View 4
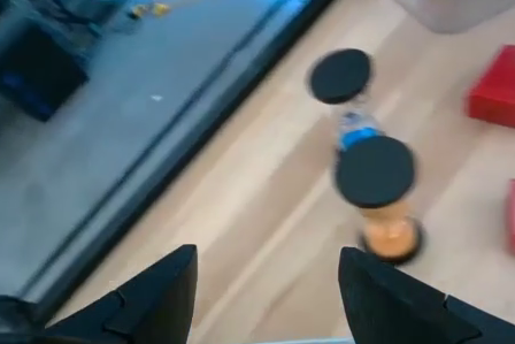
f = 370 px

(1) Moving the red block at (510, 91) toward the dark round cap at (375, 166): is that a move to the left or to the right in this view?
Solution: Left
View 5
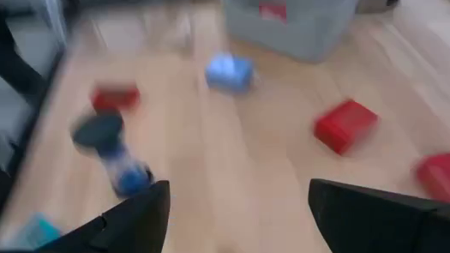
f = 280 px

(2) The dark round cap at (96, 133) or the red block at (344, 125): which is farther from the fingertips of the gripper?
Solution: The red block
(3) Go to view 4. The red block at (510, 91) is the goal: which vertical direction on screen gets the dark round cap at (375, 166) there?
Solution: Up
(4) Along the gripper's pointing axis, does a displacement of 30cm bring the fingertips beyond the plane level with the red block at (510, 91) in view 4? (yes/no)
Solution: Yes
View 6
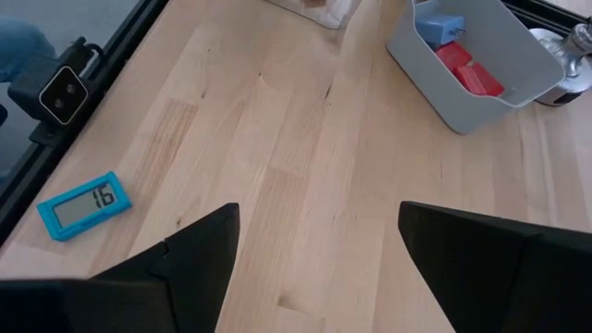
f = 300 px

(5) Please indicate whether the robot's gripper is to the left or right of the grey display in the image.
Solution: Right
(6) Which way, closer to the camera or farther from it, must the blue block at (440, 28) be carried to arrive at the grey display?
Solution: Closer
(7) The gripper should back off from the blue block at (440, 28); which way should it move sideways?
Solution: Left
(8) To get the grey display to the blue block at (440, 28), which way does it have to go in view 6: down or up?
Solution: Up
